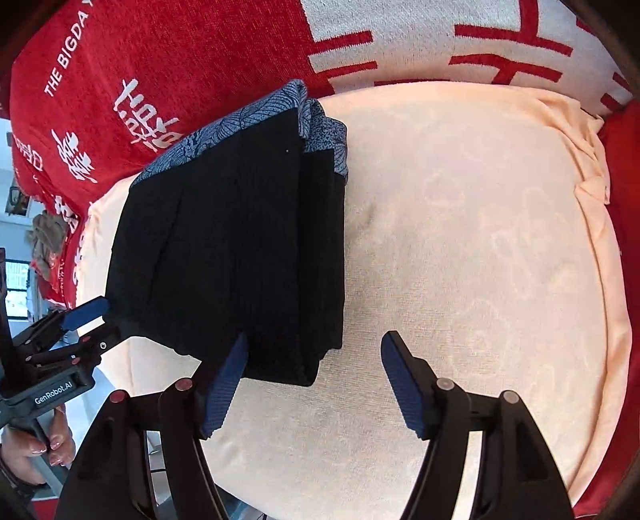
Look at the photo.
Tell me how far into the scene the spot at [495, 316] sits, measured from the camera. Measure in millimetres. 121 millimetres.
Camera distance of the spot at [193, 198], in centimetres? 15.7 centimetres.
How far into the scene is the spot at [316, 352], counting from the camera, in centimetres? 12.4 centimetres.
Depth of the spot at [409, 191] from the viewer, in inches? 6.1 inches.
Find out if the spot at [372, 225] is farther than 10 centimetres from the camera Yes.
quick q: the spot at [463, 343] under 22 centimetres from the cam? Yes.
